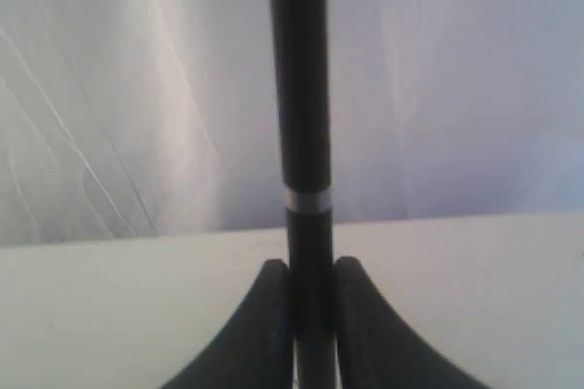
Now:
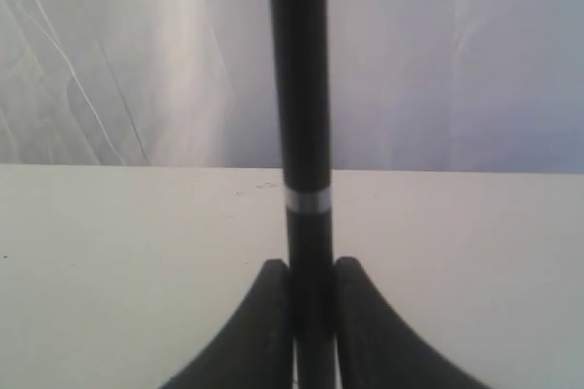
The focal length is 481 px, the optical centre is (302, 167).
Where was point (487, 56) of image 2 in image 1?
[421, 132]
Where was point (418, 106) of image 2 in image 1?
[374, 172]
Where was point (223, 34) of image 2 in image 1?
[212, 129]
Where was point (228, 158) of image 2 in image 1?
[224, 223]
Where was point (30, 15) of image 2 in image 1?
[49, 123]
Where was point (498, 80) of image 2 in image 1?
[433, 149]
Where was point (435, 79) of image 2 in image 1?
[385, 151]
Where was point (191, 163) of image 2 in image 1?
[192, 229]
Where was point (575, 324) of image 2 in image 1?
[497, 343]
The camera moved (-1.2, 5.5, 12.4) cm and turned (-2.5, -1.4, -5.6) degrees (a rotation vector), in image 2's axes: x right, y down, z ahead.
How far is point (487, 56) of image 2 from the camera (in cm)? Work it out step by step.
Same point in image 1: (421, 132)
Lens distortion: small
With the camera's turn undone = (421, 132) rotated by (2.5, 1.4, 5.6) degrees = (438, 123)
Parallax in y = 123 - 56 = 67 px
Pixels from centre = 123 - 167 = -44 px
Depth = (focal length × move down - pixels from centre × move ahead) / parallax = (481 × 5.5 - (-44) × 12.4) / 67 = (2645.5 - (-545.6)) / 67 = 3191.1 / 67 = 47.6 cm
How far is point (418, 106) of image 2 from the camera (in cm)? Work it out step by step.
Same point in image 1: (374, 172)
Lens distortion: small
With the camera's turn undone = (374, 172) rotated by (2.5, 1.4, 5.6) degrees = (386, 159)
Parallax in y = 159 - 106 = 53 px
Pixels from centre = 159 - 167 = -8 px
Depth = (focal length × move down - pixels from centre × move ahead) / parallax = (481 × 5.5 - (-8) × 12.4) / 53 = (2645.5 - (-99.2)) / 53 = 2744.7 / 53 = 51.8 cm
